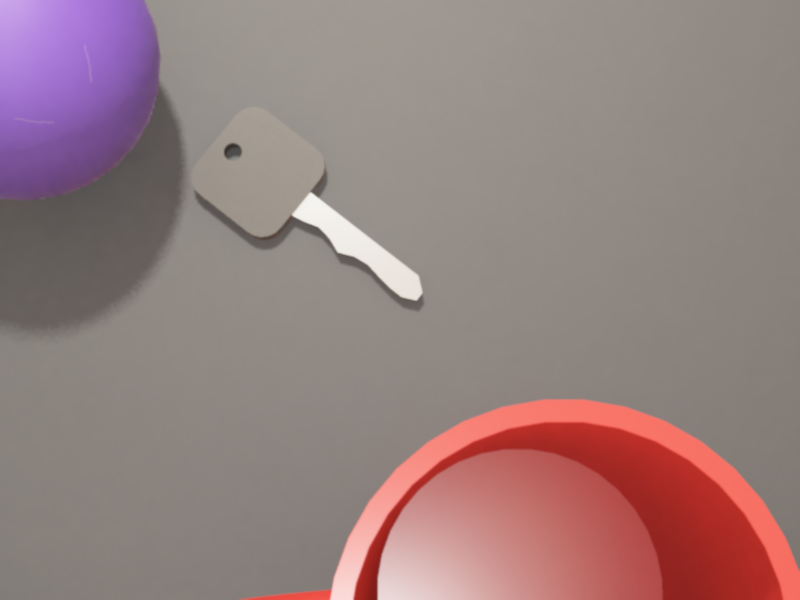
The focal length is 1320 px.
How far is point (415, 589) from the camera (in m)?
0.275
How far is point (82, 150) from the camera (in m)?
0.256
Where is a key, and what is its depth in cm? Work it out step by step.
Location: (285, 192)
Edge pixels: (216, 140), (419, 298)
Apparent size = √((419 − 216)² + (298 − 140)²) = 257 px
Physical size ≈ 5.7 cm
Depth = focal length × physical size / apparent size = 1320 × 5.7 / 257 = 29.3 cm
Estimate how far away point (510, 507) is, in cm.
27.7
